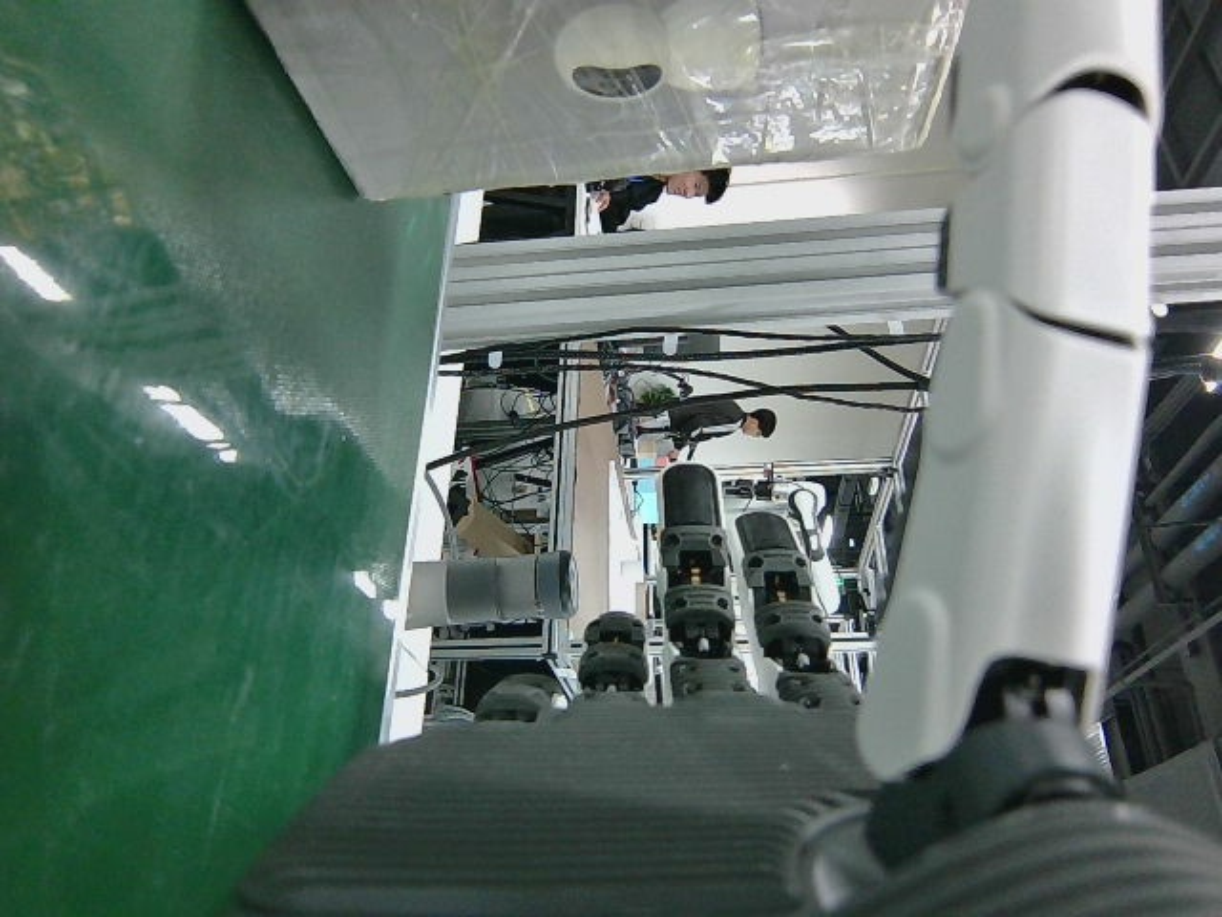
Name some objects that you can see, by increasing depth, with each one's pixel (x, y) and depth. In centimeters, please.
1. white plastic-wrapped box: [415, 98]; 21.8 cm
2. grey cylinder: [472, 591]; 93.3 cm

